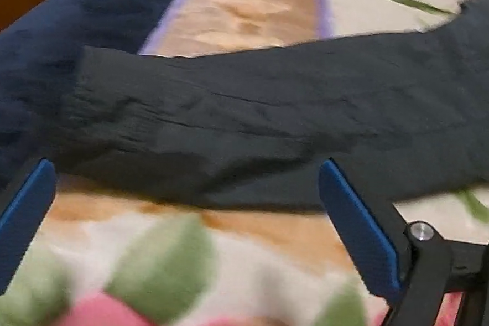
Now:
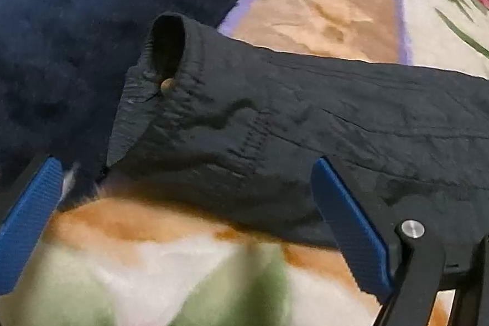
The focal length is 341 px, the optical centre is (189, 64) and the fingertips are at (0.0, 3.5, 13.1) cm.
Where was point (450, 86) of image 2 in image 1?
[370, 46]
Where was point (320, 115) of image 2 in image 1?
[208, 99]
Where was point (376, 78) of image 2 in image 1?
[283, 57]
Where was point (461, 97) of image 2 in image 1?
[383, 53]
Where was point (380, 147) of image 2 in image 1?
[282, 116]
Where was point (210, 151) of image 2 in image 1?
[108, 140]
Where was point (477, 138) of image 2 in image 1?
[406, 87]
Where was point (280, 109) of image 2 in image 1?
[167, 100]
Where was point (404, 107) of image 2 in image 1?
[314, 76]
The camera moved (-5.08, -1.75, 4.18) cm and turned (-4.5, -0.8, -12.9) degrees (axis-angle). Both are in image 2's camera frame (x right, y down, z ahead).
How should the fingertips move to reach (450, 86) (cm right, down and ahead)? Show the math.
Same point in image 1: (370, 46)
Lens distortion: too large to triangulate
Estimated depth: about 21.7 cm
Right of the camera: about 21.1 cm
Down from the camera: about 1.8 cm
From the fingertips = (right, down, depth) - fingertips = (21.1, 1.8, 21.7) - (0.0, 3.5, 13.1) = (21.1, -1.7, 8.6) cm
Between the fingers? no
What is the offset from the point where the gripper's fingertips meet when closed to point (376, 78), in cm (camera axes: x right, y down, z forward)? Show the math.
Same point in image 1: (283, 57)
Lens distortion: too large to triangulate
Estimated depth: about 21.2 cm
Right of the camera: about 13.0 cm
Down from the camera: about 1.0 cm
From the fingertips = (right, down, depth) - fingertips = (13.0, 1.0, 21.2) - (0.0, 3.5, 13.1) = (13.0, -2.5, 8.1) cm
Between the fingers? no
